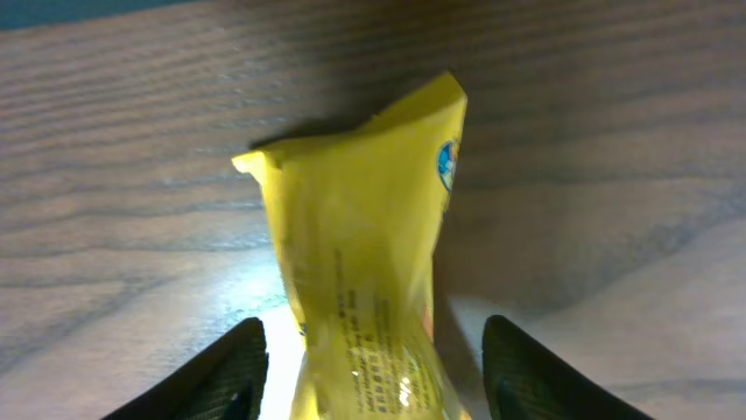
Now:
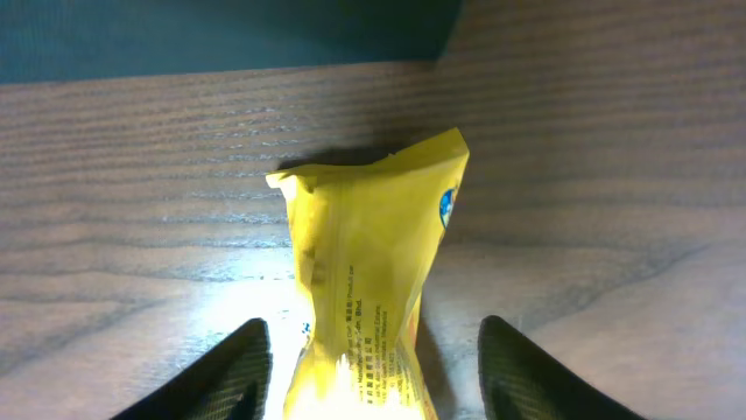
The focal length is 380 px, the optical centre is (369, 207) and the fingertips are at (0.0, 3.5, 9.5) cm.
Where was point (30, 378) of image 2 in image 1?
[35, 374]
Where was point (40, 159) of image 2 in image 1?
[20, 123]
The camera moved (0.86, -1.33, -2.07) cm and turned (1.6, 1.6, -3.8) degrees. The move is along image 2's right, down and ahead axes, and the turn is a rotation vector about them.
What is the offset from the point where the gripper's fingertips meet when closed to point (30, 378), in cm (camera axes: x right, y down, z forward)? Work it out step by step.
Same point in image 1: (35, 374)
Lens distortion: small
Without the rotation = (35, 374) rotated by (-1.6, -1.6, 3.8) degrees = (0, 368)
Disparity in x = 0 - 30 = -30 px
Pixels from centre = 0 - 369 = -369 px
Depth = (focal length · move right - pixels from centre · move ahead) / disparity = (380 · 0.86 - (-369) · (-2.07)) / (-30) = (326.8 - 763.83) / (-30) = -437.03 / (-30) = 14.6 cm
Right of the camera ≈ -13.2 cm
Down from the camera ≈ 6.6 cm
Offset = (right, down, depth) - fingertips = (-13.2, 6.6, 14.6) - (0.0, 3.5, 9.5) = (-13.2, 3.1, 5.1) cm
Is that point where the fingertips would close? no
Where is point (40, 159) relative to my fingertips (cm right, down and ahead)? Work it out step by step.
Same point in image 1: (20, 123)
Lens distortion: small
Without the rotation = (20, 123) rotated by (-1.6, -1.6, 3.8) degrees = (9, 108)
Disparity in y = 108 - 159 = -51 px
Pixels from centre = 108 - 207 = -99 px
Depth = (focal length · move down - pixels from centre · move ahead) / disparity = (380 · (-1.33) - (-99) · (-2.07)) / (-51) = (-505.4 - 204.93) / (-51) = -710.33 / (-51) = 13.9 cm
Right of the camera ≈ -12.2 cm
Down from the camera ≈ -1.8 cm
Offset = (right, down, depth) - fingertips = (-12.2, -1.8, 13.9) - (0.0, 3.5, 9.5) = (-12.2, -5.3, 4.4) cm
Is that point where the fingertips would close? no
